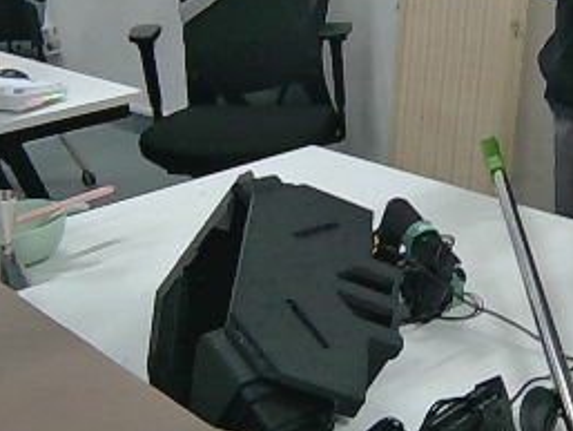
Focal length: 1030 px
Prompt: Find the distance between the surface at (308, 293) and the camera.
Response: 86.9 cm

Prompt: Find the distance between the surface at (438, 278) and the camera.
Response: 107.3 cm

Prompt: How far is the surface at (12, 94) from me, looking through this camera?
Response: 212.8 cm

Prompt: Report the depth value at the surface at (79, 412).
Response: 79.7 cm

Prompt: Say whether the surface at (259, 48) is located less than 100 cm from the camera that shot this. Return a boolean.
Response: False

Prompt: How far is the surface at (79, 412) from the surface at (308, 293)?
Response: 20.6 cm

